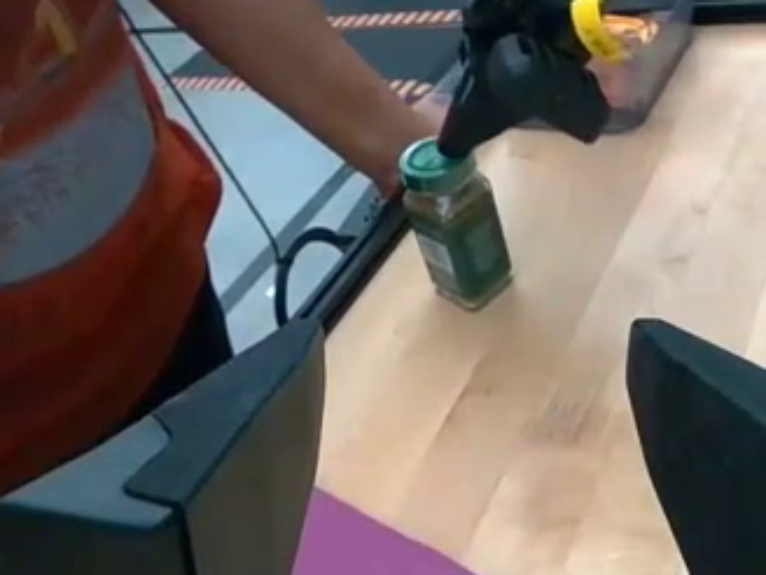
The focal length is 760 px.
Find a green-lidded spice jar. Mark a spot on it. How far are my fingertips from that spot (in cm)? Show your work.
Where the fingertips would meet: pixel (473, 364), depth ≈ 11.0 cm
Green-lidded spice jar: pixel (458, 225), depth ≈ 47.3 cm
Ahead = object depth − fingertip depth = 47.3 − 11.0 = 36.3 cm
Right of the fingertips ≈ 2.5 cm
Down from the fingertips ≈ -2.3 cm
Distance = √(ahead² + right² + down²) = √(36.3² + 2.5² + (-2.3)²) = 36.5 cm
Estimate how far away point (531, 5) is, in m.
0.367
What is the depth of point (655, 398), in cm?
9.6
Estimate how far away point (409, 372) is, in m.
0.471
